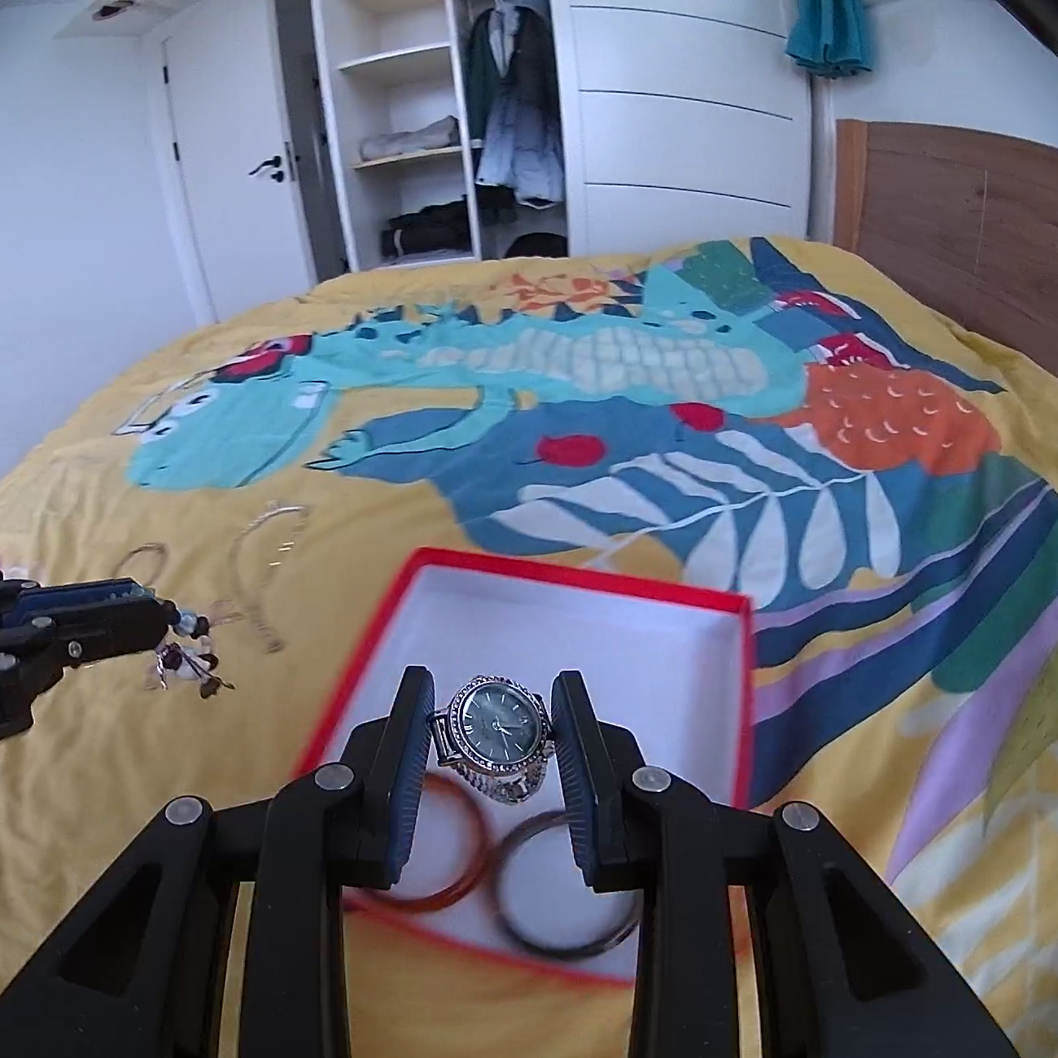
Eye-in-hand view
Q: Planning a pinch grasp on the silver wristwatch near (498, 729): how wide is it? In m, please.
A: 0.026 m.
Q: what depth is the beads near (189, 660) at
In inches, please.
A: 5.9 in.
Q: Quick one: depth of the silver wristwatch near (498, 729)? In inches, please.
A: 4.2 in.
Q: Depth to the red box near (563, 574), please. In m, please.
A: 0.290 m.
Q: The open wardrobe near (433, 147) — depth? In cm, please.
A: 114.3 cm.
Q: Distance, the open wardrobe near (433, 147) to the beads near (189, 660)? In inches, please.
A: 63.6 in.
